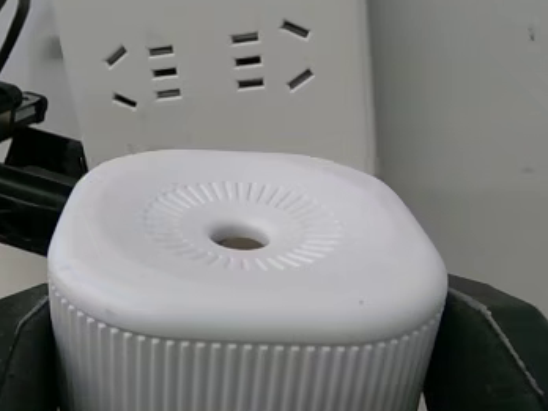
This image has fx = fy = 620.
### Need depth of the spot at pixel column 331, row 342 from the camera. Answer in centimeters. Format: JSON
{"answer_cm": 7.4}

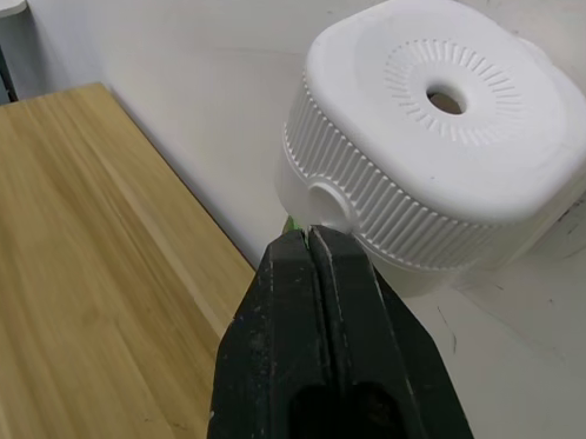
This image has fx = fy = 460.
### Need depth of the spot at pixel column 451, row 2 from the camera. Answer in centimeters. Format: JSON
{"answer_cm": 11.0}

